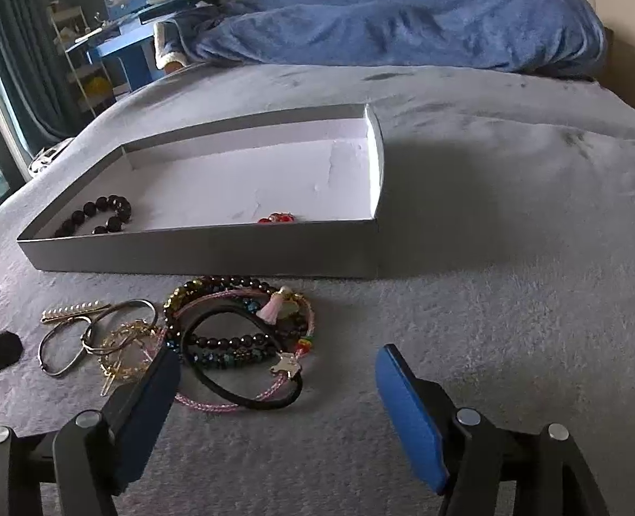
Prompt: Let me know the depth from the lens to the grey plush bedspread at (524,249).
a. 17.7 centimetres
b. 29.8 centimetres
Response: a.

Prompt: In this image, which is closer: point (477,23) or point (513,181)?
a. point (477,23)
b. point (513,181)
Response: b.

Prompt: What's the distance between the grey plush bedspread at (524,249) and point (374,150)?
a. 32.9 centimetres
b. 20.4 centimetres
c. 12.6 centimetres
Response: c.

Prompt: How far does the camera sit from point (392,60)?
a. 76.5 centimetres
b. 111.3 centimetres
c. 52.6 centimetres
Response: a.

